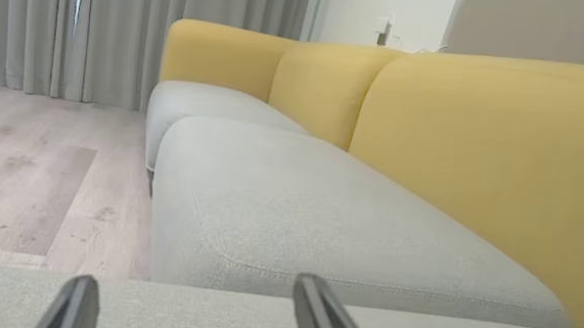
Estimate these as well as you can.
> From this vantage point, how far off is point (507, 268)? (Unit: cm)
around 81.8 cm
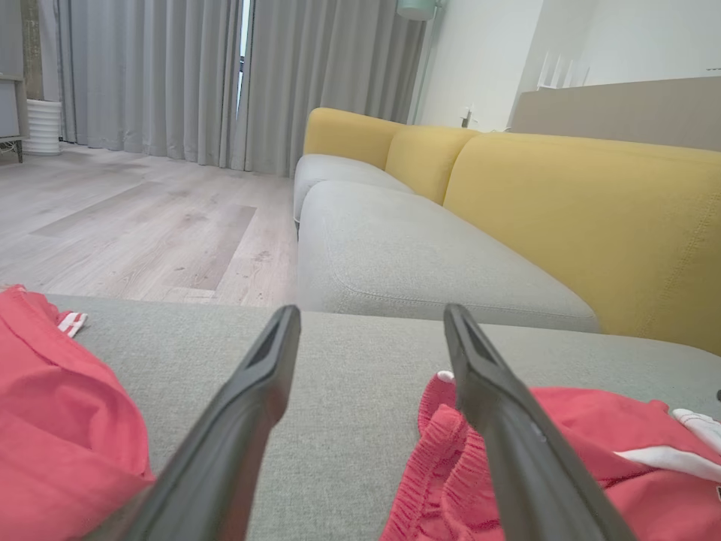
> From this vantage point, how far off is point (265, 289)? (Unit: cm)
around 125.1 cm
